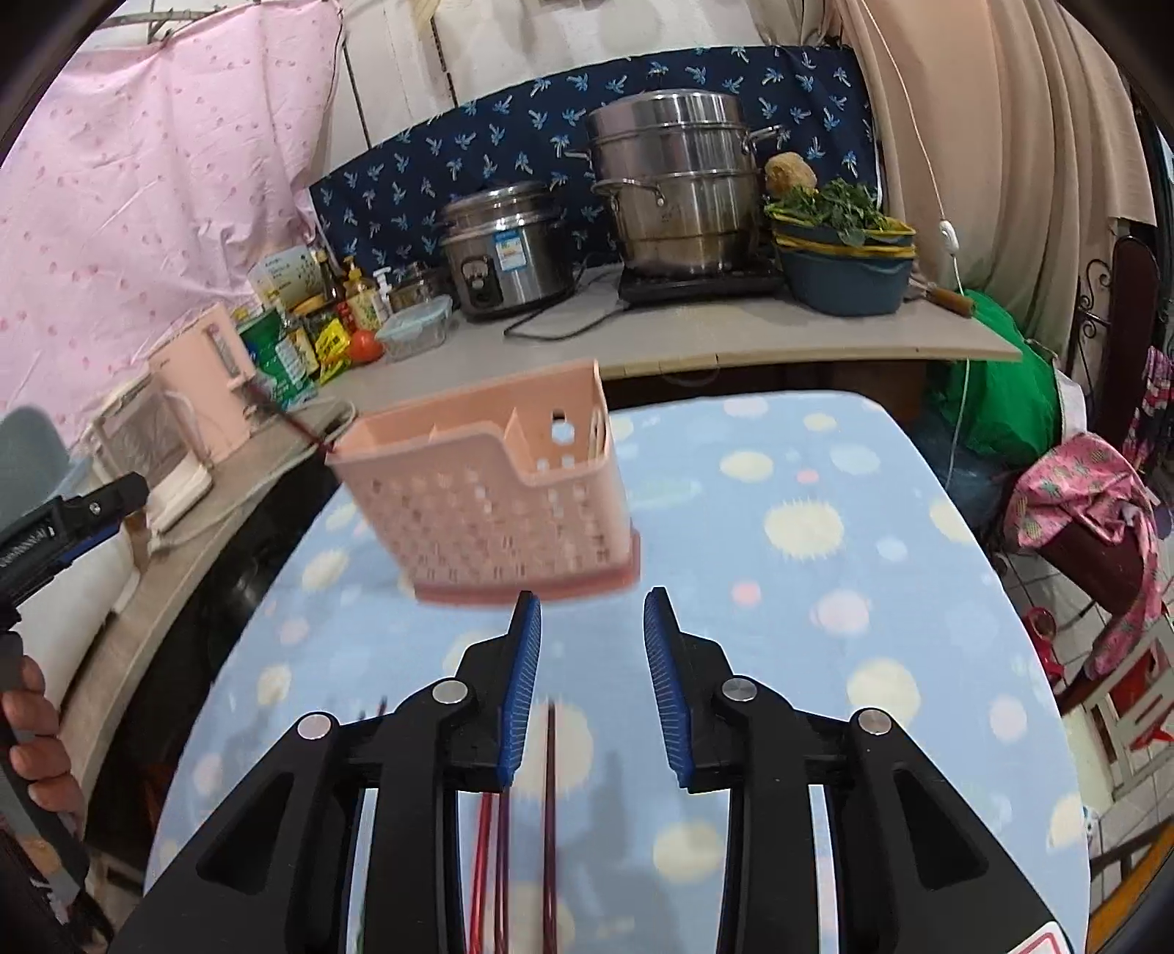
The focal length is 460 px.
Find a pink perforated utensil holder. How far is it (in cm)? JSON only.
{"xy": [491, 492], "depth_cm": 26.5}
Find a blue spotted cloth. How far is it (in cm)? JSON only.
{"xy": [376, 207], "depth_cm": 94.8}
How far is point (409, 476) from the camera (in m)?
0.262
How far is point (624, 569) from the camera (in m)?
0.310
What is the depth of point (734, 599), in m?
0.284
